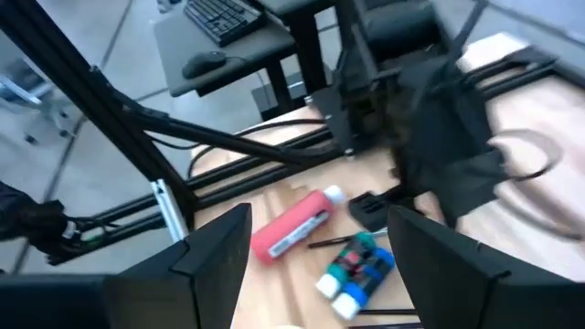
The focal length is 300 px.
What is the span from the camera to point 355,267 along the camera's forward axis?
0.389m

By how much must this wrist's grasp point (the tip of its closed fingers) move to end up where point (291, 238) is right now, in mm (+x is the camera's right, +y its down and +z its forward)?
(-12, 86, 324)

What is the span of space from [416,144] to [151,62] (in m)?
3.389

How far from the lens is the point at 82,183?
2136 mm

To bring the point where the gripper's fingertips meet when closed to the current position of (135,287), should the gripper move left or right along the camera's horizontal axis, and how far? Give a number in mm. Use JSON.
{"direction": "left", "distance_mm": 33}

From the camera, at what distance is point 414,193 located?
1.031 ft

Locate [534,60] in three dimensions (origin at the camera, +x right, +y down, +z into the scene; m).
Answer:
(0.465, -0.203, 0.566)

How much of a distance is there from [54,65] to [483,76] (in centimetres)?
69.5

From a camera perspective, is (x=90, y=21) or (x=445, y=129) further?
(x=90, y=21)

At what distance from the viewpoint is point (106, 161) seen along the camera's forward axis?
223.9 centimetres

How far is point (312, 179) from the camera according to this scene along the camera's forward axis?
21.31 inches

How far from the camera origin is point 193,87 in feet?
2.474

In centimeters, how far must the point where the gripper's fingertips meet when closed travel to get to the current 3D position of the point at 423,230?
3.7

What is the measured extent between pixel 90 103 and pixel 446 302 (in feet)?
1.390

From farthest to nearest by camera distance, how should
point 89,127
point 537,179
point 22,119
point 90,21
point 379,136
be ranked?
point 90,21 > point 22,119 > point 89,127 > point 379,136 > point 537,179

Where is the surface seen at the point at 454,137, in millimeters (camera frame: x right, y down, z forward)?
(120, -21, 219)

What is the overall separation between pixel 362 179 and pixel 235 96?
6.559 feet

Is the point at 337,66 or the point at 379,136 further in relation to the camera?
the point at 379,136

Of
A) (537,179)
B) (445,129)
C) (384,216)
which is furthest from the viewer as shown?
(537,179)

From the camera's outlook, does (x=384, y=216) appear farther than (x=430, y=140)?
Yes

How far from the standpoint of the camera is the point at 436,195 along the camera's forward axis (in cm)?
28.2

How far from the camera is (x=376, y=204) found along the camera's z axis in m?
0.313

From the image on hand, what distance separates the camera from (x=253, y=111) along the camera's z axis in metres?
2.140

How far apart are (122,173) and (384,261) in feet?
7.124

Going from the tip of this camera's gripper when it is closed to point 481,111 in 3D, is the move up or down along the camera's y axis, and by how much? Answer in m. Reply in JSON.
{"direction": "up", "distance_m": 0.058}

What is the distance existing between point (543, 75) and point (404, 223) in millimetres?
670

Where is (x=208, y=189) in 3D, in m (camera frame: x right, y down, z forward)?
(-0.162, 0.045, 0.576)
